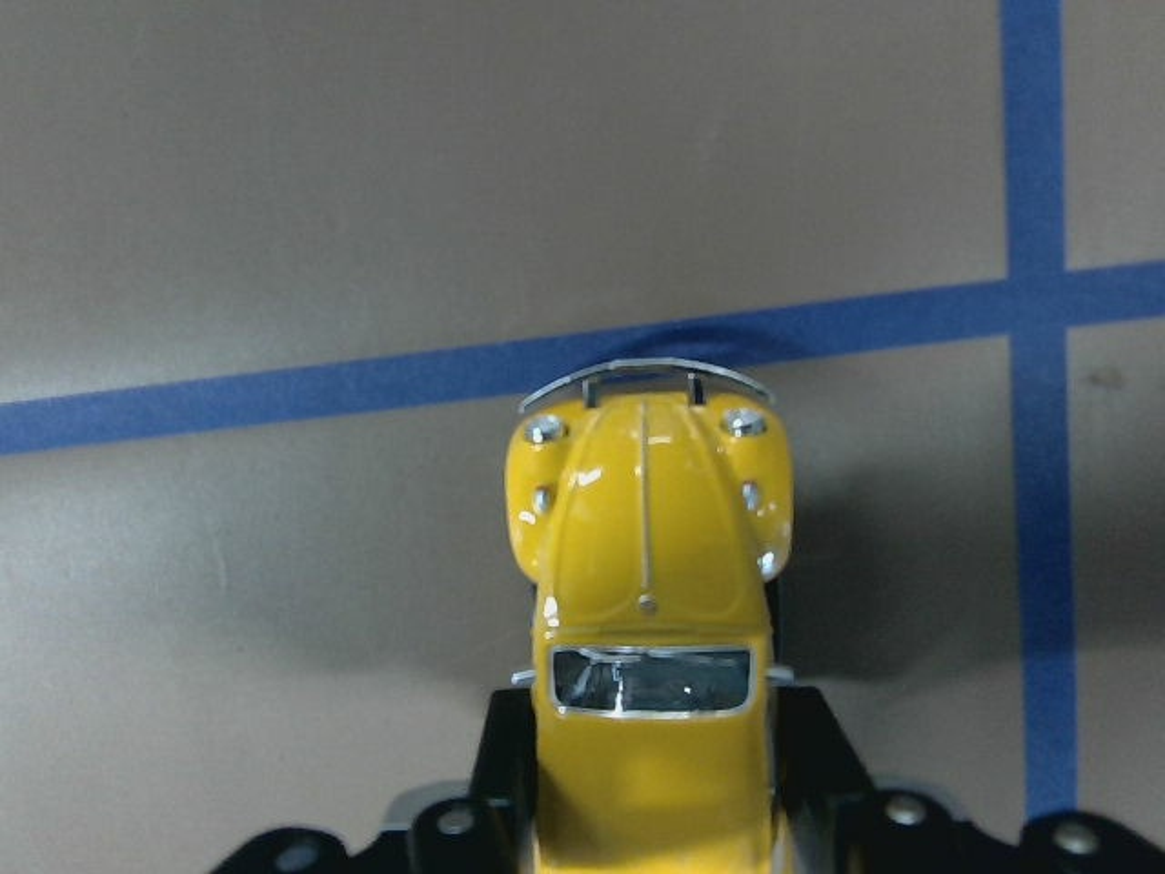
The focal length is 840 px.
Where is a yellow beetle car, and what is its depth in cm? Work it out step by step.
Pixel: (648, 468)
Edge pixels: (534, 616), (769, 616)
Size in the image = 769 - 534 = 235 px
Physical size ≈ 3.6 cm
Distance = focal length × physical size / size in the image = 840 × 3.6 / 235 = 12.9 cm
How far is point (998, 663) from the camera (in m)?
0.165
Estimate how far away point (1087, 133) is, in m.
0.147
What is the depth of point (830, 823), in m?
0.118
